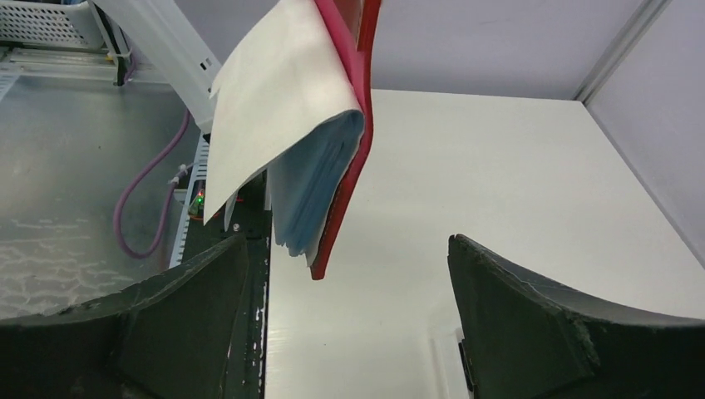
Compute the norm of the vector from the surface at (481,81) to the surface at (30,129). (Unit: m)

about 0.871 m

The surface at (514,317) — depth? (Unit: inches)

about 3.5 in

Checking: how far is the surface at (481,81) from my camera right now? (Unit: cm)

about 81.8 cm

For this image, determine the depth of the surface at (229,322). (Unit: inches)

about 5.0 in

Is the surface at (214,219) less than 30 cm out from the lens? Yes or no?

no

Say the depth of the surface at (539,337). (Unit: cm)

about 7.7 cm

